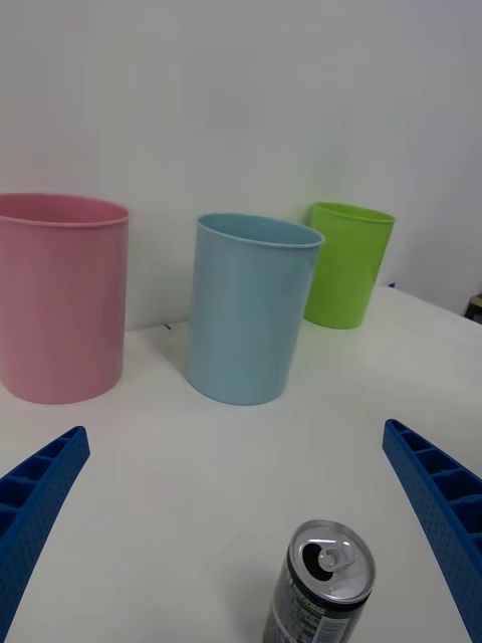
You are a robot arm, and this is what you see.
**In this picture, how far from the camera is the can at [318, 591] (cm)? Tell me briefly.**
About 22.0cm.

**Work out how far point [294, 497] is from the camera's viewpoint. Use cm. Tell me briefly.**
Point [294, 497] sits about 40.1cm away.

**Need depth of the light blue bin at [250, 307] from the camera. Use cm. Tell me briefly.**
I'd say 46.9cm.

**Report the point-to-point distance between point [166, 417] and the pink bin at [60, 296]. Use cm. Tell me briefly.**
They're about 19.0cm apart.

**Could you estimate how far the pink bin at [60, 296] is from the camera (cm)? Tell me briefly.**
43.1cm.

